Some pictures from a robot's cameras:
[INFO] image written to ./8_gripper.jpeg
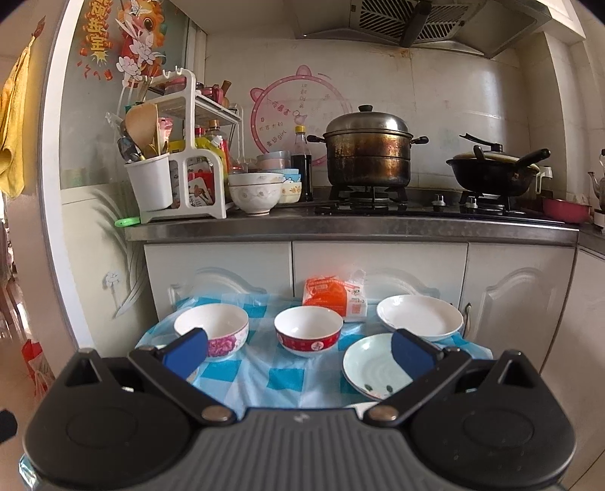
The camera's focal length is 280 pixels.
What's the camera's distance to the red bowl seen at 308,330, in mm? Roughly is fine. 487 millimeters
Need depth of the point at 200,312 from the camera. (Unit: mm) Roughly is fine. 479 millimeters
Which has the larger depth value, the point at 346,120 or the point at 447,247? the point at 346,120
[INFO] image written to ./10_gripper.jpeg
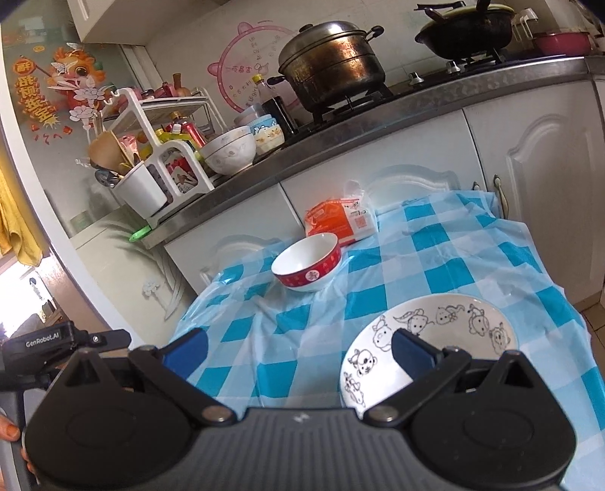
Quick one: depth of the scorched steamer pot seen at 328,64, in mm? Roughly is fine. 530 millimeters
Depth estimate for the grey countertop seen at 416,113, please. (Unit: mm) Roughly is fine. 408 millimeters
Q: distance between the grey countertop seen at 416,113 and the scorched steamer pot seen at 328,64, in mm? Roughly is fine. 270 millimeters
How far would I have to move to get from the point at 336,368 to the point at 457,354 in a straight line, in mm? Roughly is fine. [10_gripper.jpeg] 209 millimeters
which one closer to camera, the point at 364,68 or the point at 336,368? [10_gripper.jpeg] the point at 336,368
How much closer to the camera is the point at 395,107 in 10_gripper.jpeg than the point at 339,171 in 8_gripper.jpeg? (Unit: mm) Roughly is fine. 310 millimeters
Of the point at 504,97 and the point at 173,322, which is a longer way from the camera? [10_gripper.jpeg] the point at 173,322
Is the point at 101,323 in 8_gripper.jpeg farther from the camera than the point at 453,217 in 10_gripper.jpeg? yes
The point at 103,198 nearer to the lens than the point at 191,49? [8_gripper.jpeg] yes
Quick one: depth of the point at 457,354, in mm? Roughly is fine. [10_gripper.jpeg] 80 millimeters
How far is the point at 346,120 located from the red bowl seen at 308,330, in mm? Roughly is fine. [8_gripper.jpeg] 539 millimeters
